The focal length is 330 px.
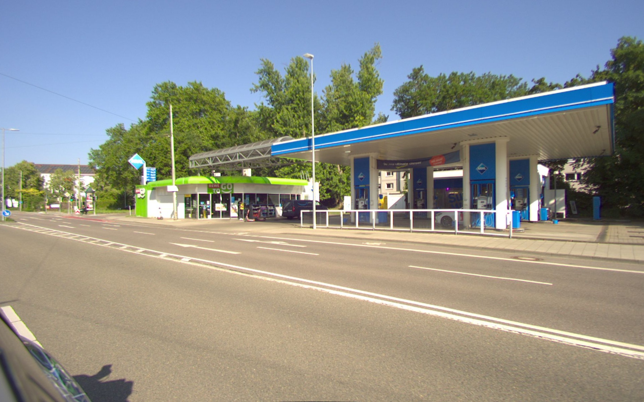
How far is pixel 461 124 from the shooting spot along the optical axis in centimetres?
1468

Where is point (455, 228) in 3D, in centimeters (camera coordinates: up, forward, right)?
(-151, 1821, 753)

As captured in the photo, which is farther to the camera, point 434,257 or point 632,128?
point 632,128

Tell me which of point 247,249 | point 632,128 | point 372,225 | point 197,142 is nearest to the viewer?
point 247,249

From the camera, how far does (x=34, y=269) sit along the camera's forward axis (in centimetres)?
773

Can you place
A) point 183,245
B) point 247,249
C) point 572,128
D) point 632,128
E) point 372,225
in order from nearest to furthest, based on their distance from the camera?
point 247,249, point 183,245, point 572,128, point 372,225, point 632,128

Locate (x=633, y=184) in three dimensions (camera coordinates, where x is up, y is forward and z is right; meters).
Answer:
(1.25, 28.65, 27.05)

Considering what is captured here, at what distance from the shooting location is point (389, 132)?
1701 centimetres

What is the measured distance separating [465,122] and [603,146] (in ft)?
44.4

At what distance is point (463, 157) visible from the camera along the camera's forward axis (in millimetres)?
18243

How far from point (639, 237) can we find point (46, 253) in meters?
21.5

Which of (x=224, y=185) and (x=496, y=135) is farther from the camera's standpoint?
(x=224, y=185)

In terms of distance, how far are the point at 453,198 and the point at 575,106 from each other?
2120 cm

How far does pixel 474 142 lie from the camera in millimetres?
17837

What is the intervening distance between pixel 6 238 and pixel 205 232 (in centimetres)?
888

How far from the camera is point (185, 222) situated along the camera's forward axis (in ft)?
98.5

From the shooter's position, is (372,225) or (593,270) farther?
(372,225)

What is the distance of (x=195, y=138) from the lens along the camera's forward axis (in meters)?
56.5

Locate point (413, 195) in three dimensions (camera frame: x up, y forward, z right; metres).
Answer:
(0.46, 35.39, 10.20)

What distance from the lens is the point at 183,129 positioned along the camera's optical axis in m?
58.8

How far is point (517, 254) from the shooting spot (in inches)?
404

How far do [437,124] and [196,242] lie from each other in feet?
38.5

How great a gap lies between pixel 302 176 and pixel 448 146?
26.0m
